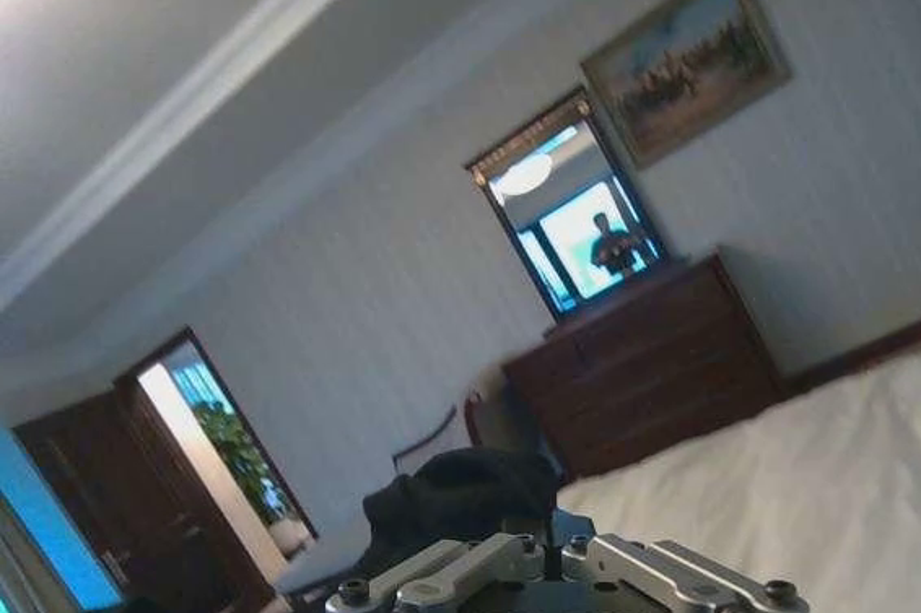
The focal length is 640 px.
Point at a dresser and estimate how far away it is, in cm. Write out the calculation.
Location: (659, 366)
Endpoints: (539, 423), (749, 320)
Apparent size = √((749 − 539)² + (423 − 320)²) = 234 px
Real size ≈ 110.4 cm
Distance = focal length × real size / apparent size = 640 × 110.4 / 234 = 301.9 cm
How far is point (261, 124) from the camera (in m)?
3.07
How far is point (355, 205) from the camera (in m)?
3.69
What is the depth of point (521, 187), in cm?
334.1
